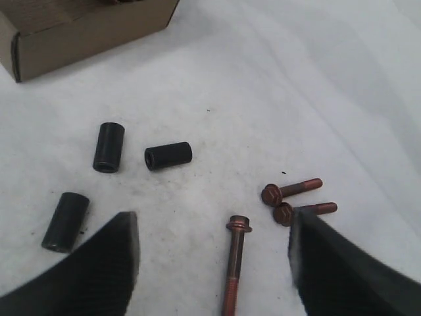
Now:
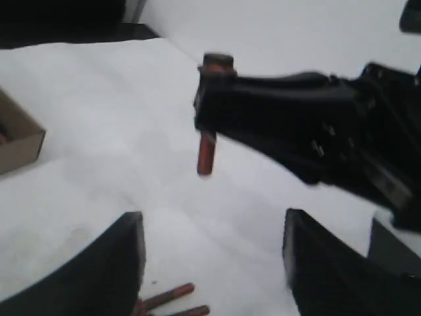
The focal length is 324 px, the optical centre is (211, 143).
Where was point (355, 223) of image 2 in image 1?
out of view
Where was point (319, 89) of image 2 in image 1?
moved
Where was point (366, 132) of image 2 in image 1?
moved
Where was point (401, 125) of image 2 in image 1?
moved
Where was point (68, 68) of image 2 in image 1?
out of view
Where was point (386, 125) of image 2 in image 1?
moved
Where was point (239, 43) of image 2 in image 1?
out of view
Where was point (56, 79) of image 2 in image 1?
out of view
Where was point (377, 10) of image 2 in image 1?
out of view
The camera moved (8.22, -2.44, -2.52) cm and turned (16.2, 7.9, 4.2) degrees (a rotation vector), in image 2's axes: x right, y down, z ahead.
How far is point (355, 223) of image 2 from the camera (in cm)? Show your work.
Match in image 1: out of view, so can't triangulate
Depth ≈ 50.3 cm
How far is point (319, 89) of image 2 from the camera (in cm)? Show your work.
Match in image 1: it moved, so can't triangulate
Depth ≈ 16.7 cm
